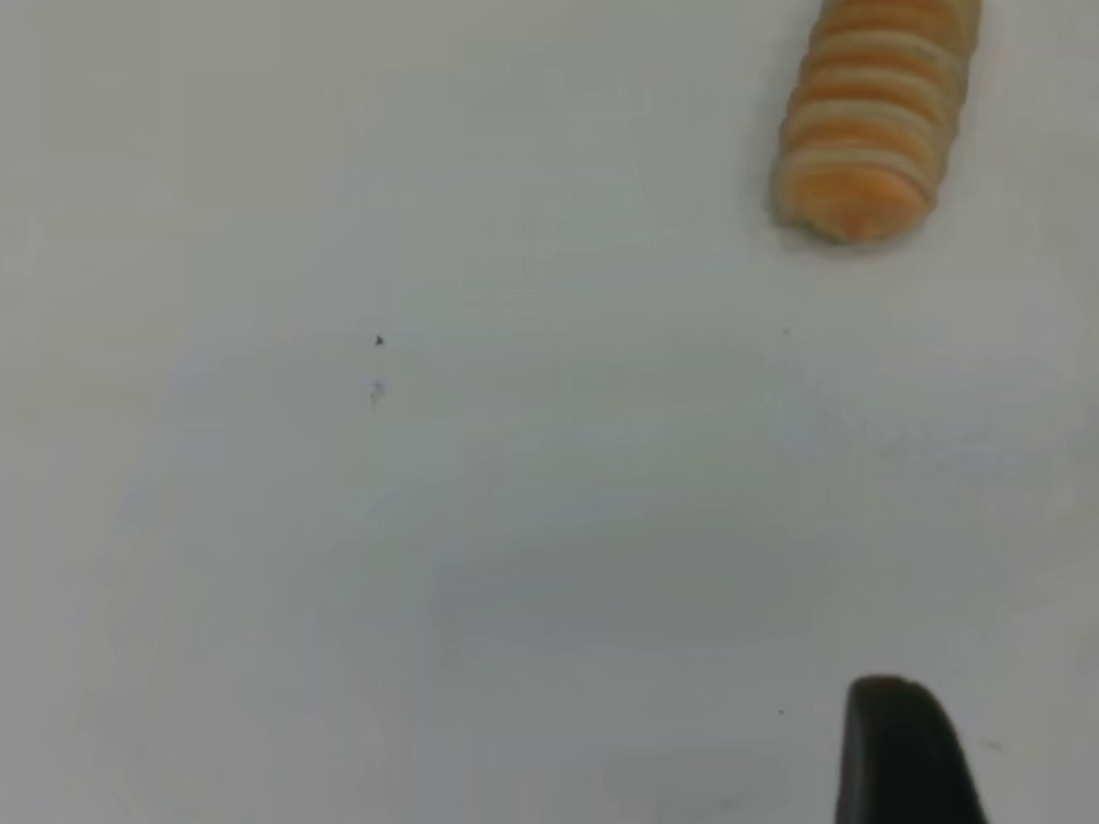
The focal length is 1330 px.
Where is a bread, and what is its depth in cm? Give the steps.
Pixel: (871, 127)
Edge pixels: (804, 59), (961, 108)
Apparent size = sqrt((961 - 804)^2 + (108 - 59)^2) = 164 px
True size ≈ 6.4 cm
Depth = focal length * true size / apparent size = 1330 * 6.4 / 164 = 51.9 cm
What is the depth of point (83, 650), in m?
0.455
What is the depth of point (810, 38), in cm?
54.2
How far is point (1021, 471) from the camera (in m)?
0.474
